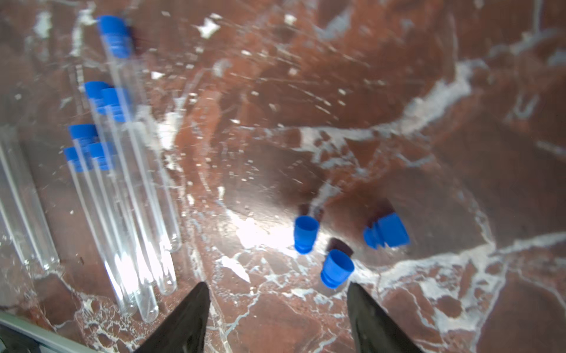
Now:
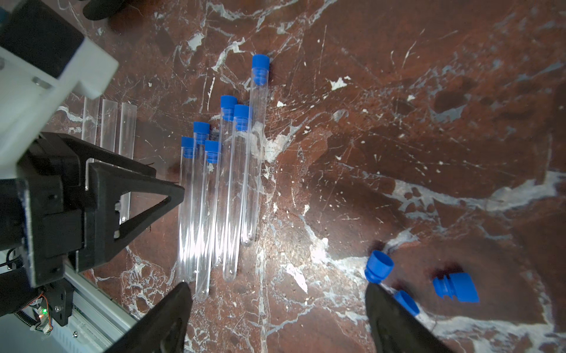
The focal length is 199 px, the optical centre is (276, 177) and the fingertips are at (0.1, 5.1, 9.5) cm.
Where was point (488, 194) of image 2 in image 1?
[399, 114]
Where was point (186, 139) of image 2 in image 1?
[69, 150]
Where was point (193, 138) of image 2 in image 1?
[75, 146]
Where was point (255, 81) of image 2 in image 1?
[114, 53]
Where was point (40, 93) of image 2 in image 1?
out of view
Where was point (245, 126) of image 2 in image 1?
[122, 115]
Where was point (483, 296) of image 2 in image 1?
[418, 232]
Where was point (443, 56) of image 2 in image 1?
out of view
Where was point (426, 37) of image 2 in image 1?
out of view
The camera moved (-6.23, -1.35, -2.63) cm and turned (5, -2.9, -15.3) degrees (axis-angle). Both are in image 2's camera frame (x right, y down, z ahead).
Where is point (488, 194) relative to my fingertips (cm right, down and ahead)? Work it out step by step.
Same point in image 1: (399, 114)
Lens distortion: small
Without the rotation = (399, 114) rotated by (-5, 2.9, 15.3) degrees = (421, 167)
Disparity in x = 421 - 488 = -67 px
Pixels from centre = 421 - 276 = 145 px
Depth = (focal length · move right - pixels from centre · move ahead) / disparity = (199 · (-6.23) - 145 · (-2.63)) / (-67) = (-1239.77 - (-381.35)) / (-67) = -858.42 / (-67) = 12.8 cm
Right of the camera = (x - centre x) · depth / focal length = (488 - 276) · 12.8 / 199 = 13.6 cm
Down from the camera = (y - centre y) · depth / focal length = (194 - 177) · 12.8 / 199 = 1.1 cm
Offset = (right, down, depth) - fingertips = (13.6, 1.1, 12.8) - (0.1, 5.1, 9.5) = (13.5, -4.0, 3.3) cm
Would the fingertips close on that exact spot? no
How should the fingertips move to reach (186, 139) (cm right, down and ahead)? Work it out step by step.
Same point in image 1: (69, 150)
Lens distortion: small
Without the rotation = (69, 150) rotated by (-5, 2.9, 15.3) degrees = (103, 119)
Disparity in x = 103 - 186 = -83 px
Pixels from centre = 103 - 276 = -173 px
Depth = (focal length · move right - pixels from centre · move ahead) / disparity = (199 · (-6.23) - (-173) · (-2.63)) / (-83) = (-1239.77 - 454.99) / (-83) = -1694.76 / (-83) = 20.4 cm
Right of the camera ≈ -9.2 cm
Down from the camera ≈ -3.7 cm
Offset = (right, down, depth) - fingertips = (-9.2, -3.7, 20.4) - (0.1, 5.1, 9.5) = (-9.3, -8.8, 10.9) cm
Would the fingertips close on that exact spot? no
